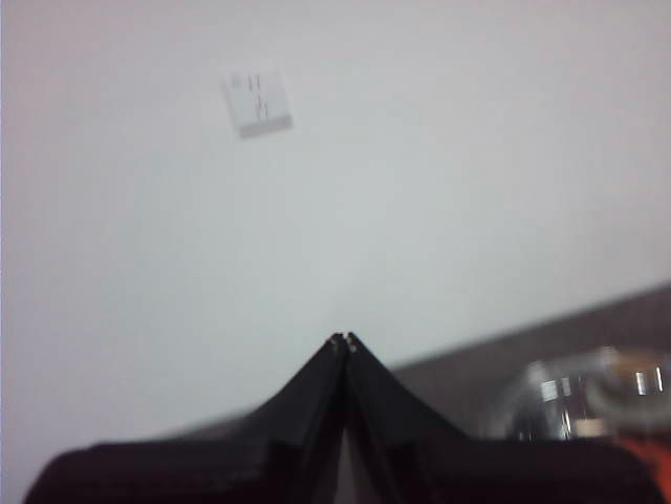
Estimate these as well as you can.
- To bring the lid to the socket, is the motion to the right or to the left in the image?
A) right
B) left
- B) left
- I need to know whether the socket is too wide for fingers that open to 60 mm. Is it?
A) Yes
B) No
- A) Yes
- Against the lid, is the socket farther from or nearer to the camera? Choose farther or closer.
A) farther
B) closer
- A) farther
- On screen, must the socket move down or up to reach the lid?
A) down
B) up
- A) down
